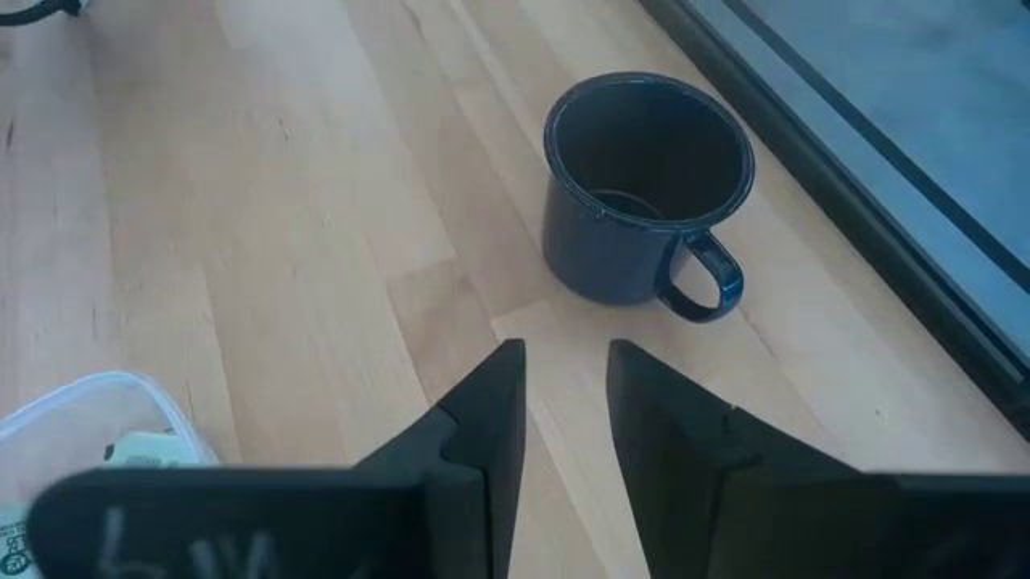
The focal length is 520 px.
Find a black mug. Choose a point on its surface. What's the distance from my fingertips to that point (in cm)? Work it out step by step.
Where the fingertips would meet: at (568, 378), depth ≈ 10.9 cm
Black mug: at (646, 143), depth ≈ 30.4 cm
Ahead = object depth - fingertip depth = 30.4 - 10.9 = 19.5 cm
Right of the fingertips ≈ 6.5 cm
Down from the fingertips ≈ -10.4 cm
Distance = sqrt(ahead^2 + right^2 + down^2) = sqrt(19.5^2 + 6.5^2 + (-10.4)^2) = 23.0 cm
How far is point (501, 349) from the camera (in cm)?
9.9
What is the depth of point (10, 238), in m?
0.302
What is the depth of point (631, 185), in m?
0.328
